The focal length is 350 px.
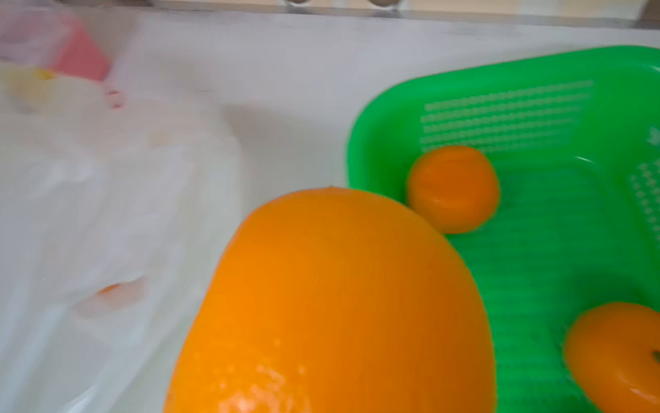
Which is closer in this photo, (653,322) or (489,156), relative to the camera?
(653,322)

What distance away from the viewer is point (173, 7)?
541 millimetres

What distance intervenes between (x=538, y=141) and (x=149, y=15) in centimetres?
58.7

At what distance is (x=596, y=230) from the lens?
0.32 metres

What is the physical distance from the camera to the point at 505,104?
0.32 m

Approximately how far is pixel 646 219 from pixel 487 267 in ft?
0.43

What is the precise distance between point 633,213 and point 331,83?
32.1 cm

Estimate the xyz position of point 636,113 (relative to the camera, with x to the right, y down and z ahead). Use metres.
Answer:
(0.247, -0.071, 0.303)

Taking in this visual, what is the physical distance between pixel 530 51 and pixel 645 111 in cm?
15.3

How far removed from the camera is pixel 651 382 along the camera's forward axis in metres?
0.23

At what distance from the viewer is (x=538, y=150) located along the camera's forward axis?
13.90 inches

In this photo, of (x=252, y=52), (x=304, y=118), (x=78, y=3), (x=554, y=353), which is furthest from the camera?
(x=78, y=3)

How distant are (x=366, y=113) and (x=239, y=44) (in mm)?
283

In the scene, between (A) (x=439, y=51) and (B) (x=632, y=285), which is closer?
(B) (x=632, y=285)

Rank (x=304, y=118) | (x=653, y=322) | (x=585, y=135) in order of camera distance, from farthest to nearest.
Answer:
(x=304, y=118), (x=585, y=135), (x=653, y=322)

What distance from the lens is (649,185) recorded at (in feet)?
1.01

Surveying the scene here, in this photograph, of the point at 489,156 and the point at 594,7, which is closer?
the point at 489,156

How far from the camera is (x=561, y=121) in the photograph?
0.33 meters

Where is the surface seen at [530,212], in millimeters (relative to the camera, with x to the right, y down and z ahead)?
(181, 5, 334)

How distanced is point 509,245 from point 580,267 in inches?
2.12

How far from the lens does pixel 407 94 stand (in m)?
0.31

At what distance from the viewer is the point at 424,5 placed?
47.2 cm

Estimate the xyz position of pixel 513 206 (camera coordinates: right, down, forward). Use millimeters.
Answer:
(169, -1, 339)
